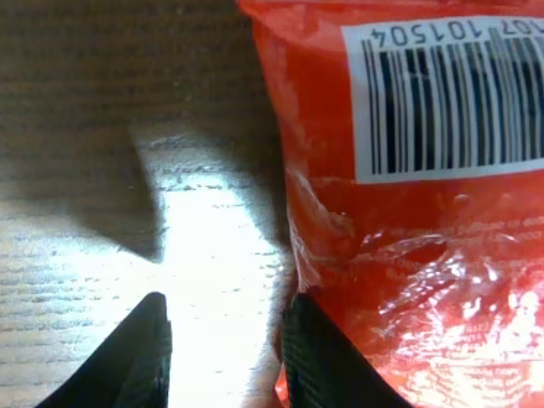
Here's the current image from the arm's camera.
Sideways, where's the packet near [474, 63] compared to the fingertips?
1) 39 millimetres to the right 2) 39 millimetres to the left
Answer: 1
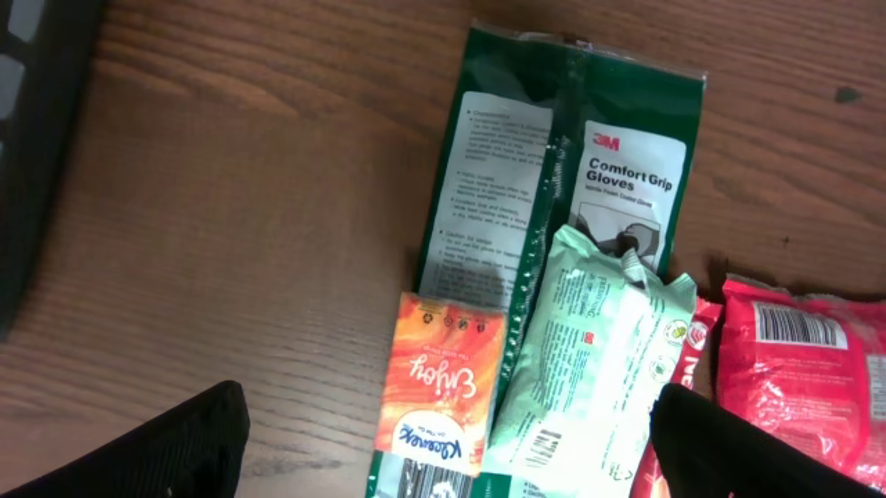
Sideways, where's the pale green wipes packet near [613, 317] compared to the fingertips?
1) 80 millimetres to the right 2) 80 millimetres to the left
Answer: 1
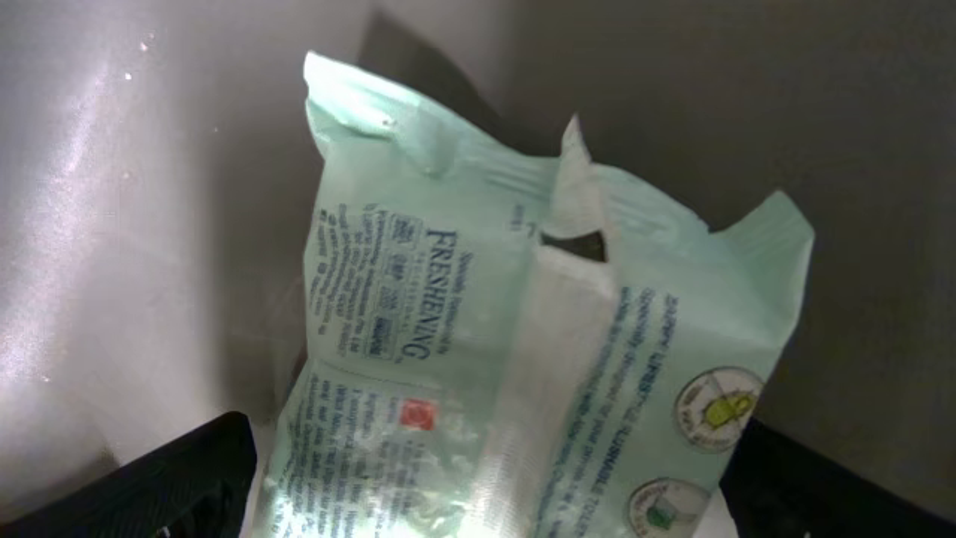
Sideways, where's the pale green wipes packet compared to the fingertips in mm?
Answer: 7 millimetres to the right.
